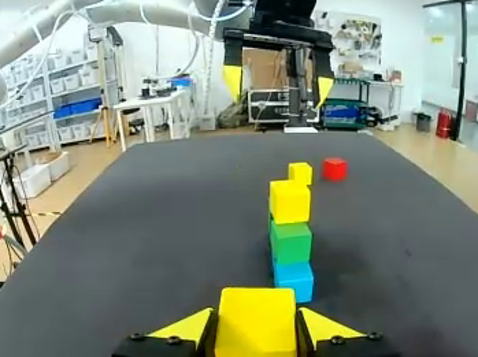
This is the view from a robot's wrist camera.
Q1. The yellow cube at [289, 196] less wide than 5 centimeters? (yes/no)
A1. yes

